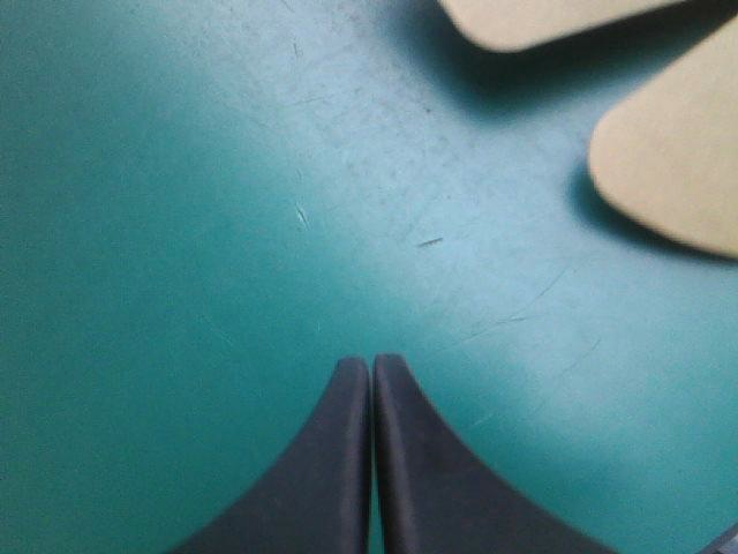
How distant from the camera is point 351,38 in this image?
22.5 centimetres

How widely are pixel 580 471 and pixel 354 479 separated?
5.29 inches

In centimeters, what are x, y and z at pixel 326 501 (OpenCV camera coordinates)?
(-0.4, 3.0, 6.8)

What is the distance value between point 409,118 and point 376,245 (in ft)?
0.164

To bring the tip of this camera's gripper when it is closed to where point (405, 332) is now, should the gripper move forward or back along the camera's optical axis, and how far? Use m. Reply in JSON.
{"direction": "forward", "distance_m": 0.079}

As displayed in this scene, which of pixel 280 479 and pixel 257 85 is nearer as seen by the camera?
pixel 280 479

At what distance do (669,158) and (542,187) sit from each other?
0.039 metres

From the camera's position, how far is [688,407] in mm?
180

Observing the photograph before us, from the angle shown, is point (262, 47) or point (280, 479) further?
point (262, 47)

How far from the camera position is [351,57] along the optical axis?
223 mm

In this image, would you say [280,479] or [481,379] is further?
[481,379]

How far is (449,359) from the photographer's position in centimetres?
19.5

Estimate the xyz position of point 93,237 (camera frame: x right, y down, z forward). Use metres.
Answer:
(-0.107, -0.005, 0.228)

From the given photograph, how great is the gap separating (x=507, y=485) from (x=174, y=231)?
0.591 ft

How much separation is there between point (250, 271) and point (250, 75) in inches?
3.14

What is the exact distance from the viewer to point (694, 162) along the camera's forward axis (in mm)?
183

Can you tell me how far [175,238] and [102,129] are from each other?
5.9 centimetres

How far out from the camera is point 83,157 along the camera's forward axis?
0.236 m

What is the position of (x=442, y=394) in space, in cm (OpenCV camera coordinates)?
(2.6, 4.9, 19.3)

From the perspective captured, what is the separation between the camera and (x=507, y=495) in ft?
0.226

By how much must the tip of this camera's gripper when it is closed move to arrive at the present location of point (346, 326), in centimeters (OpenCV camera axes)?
(-0.8, -0.4, 8.3)

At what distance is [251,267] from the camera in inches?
8.42

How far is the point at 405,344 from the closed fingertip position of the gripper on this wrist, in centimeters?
7.9

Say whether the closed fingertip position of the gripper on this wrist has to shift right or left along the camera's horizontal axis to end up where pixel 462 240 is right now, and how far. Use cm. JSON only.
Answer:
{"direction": "right", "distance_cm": 3.3}

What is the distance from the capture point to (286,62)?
22.8 centimetres
